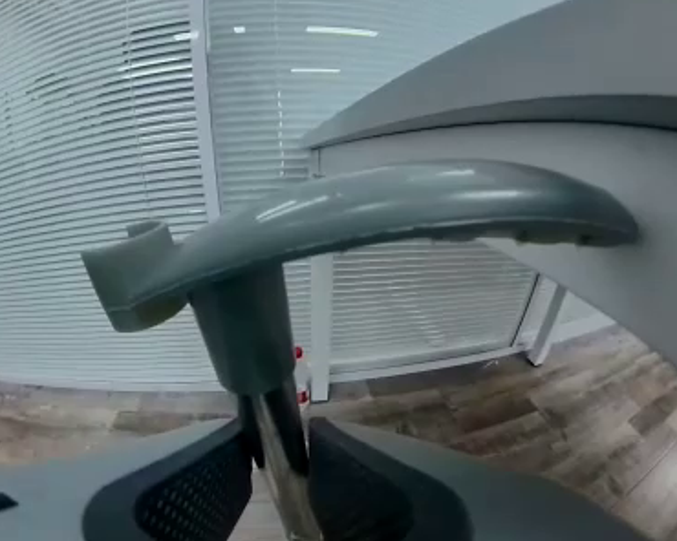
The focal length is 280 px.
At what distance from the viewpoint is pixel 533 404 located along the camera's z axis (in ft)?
2.838

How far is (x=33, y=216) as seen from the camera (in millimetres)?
467

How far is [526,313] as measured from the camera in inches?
40.05

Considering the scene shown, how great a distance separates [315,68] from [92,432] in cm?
118.6

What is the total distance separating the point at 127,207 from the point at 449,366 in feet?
3.845

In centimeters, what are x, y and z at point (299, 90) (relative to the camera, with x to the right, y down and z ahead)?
(-7.4, -40.7, 56.5)

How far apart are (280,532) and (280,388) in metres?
0.664

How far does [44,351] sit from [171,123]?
2.892ft

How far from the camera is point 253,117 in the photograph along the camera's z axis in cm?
56.3

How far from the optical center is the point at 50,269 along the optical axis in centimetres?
52.8

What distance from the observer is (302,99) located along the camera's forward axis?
57.5 cm

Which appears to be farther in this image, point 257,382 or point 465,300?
point 465,300

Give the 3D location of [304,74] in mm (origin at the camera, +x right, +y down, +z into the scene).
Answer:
(-60, -442, 554)

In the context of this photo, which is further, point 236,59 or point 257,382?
point 236,59

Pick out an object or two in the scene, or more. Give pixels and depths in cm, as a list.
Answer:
- shaft (279, 459): 8.4 cm
- grip (374, 222): 5.7 cm

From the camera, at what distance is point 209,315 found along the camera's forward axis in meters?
0.065

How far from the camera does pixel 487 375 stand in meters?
0.984

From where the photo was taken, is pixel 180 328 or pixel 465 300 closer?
pixel 180 328
